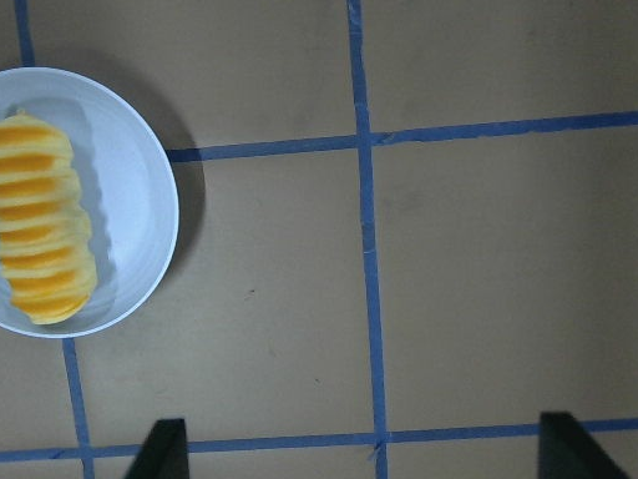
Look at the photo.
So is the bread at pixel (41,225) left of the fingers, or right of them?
left

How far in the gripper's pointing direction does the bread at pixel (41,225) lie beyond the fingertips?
25.3 centimetres

